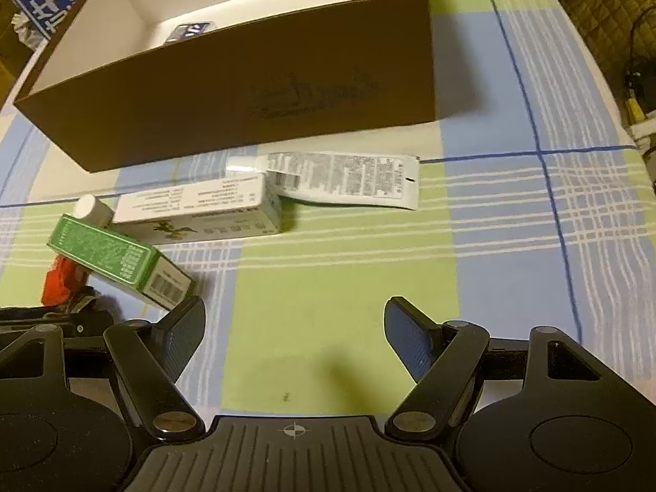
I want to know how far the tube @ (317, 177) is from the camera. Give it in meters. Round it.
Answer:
0.30 m
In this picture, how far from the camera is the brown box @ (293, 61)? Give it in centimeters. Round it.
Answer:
25 cm
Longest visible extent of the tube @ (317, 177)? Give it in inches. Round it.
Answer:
6 in
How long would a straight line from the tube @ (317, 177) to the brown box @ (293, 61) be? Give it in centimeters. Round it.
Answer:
9 cm
